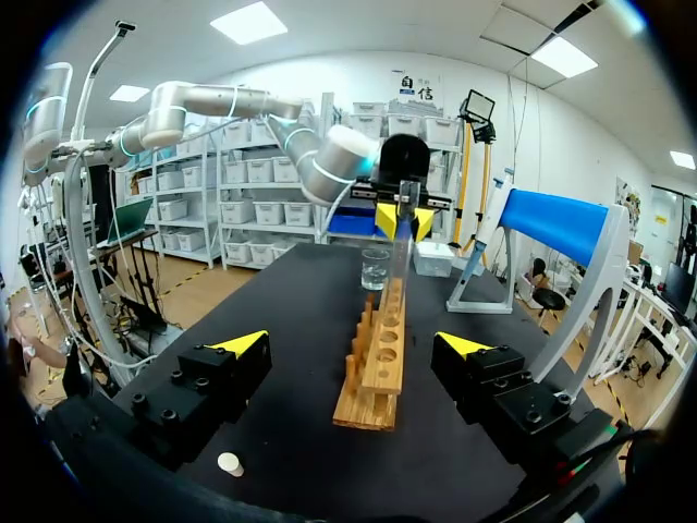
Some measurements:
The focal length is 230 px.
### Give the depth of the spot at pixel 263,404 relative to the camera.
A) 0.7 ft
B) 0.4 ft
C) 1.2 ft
A

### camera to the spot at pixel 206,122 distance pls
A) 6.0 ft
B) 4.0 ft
A

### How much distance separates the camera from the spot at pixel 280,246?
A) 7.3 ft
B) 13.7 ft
A

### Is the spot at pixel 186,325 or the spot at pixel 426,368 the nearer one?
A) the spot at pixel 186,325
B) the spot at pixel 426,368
B

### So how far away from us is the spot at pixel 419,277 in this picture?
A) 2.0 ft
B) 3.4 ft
A

